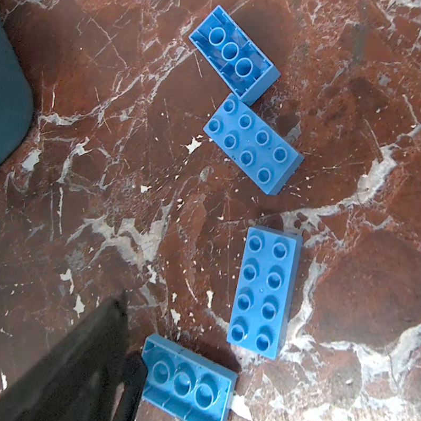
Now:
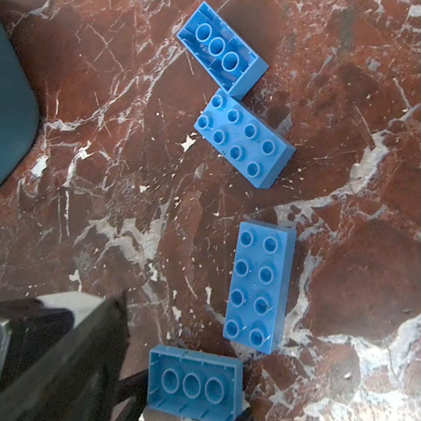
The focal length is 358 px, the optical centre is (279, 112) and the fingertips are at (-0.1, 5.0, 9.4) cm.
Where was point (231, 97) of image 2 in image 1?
[243, 102]
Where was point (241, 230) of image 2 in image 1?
[250, 235]
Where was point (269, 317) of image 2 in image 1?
[275, 322]
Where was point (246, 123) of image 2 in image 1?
[259, 129]
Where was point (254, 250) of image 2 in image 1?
[263, 256]
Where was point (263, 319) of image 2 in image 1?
[270, 324]
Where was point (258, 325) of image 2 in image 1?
[264, 330]
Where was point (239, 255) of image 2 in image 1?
[247, 260]
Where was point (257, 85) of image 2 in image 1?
[268, 92]
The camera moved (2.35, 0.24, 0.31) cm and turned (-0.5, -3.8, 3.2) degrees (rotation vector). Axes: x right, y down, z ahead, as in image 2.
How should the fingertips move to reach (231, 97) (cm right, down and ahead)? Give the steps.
In image 1: (243, 102)
Lens distortion: small
Without the rotation = (243, 102) rotated by (0.5, 3.8, -3.2) degrees = (266, 100)
Shift in x = 266 - 231 = 35 px
Pixels from centre = 266 - 279 = -13 px
Depth = (focal length * move right - pixels from centre * move ahead) / shift = (358 * 2.35 - (-13) * 0.31) / 35 = (841.3 - (-4.03)) / 35 = 845.33 / 35 = 24.2 cm
Right of the camera = (x - centre x) * depth / focal length = (231 - 279) * 24.2 / 358 = -3.2 cm
Down from the camera = (y - centre y) * depth / focal length = (97 - 112) * 24.2 / 358 = -1.0 cm
From the fingertips = (right, down, depth) - fingertips = (-3.2, -1.0, 24.2) - (-0.1, 5.0, 9.4) = (-3.1, -6.0, 14.8) cm
Between the fingers? no
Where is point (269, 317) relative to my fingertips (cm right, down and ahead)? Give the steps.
In image 1: (275, 322)
Lens distortion: small
Without the rotation = (275, 322) rotated by (0.5, 3.8, -3.2) degrees = (310, 318)
Shift in x = 310 - 269 = 41 px
Pixels from centre = 310 - 279 = 31 px
Depth = (focal length * move right - pixels from centre * move ahead) / shift = (358 * 2.35 - 31 * 0.31) / 41 = (841.3 - 9.61) / 41 = 831.69 / 41 = 20.3 cm
Right of the camera ≈ -0.6 cm
Down from the camera ≈ 10.9 cm
From the fingertips = (right, down, depth) - fingertips = (-0.6, 10.9, 20.3) - (-0.1, 5.0, 9.4) = (-0.5, 5.9, 10.9) cm
Between the fingers? no
